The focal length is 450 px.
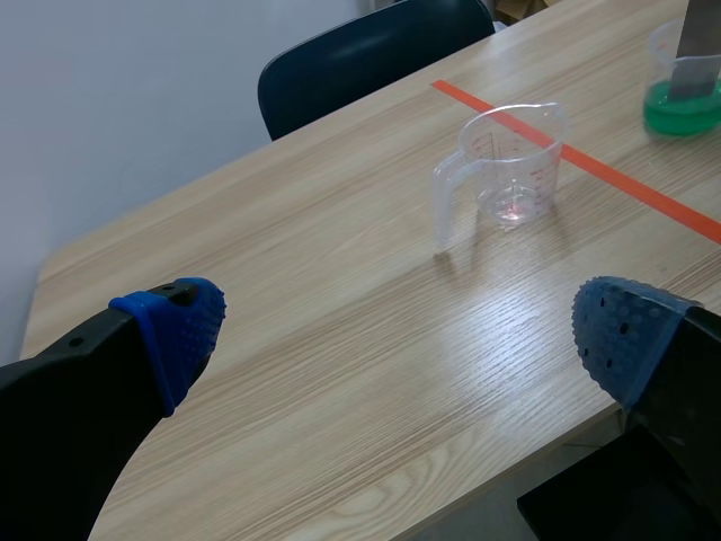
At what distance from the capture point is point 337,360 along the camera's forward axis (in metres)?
0.381

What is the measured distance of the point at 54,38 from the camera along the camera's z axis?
2.226 feet

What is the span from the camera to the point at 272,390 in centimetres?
37.9

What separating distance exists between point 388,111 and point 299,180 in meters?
0.183

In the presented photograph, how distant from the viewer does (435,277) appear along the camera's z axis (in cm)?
41.3

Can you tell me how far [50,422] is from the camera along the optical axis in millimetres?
63

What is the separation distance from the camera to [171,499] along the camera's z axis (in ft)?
1.097

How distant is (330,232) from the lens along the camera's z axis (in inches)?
19.85

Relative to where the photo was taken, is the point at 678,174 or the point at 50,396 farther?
the point at 678,174

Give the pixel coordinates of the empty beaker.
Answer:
(513, 163)

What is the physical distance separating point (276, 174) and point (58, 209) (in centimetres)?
35.3

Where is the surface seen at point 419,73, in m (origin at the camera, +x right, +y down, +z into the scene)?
(0.091, -0.336, 0.718)

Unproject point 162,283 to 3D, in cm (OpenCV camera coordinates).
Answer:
(-24.2, 0.5, 53.0)

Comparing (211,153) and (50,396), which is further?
(211,153)

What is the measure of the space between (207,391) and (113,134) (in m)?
0.596

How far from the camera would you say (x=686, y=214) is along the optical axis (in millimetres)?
378

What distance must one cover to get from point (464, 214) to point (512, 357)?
178 millimetres

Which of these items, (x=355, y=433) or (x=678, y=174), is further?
(x=678, y=174)
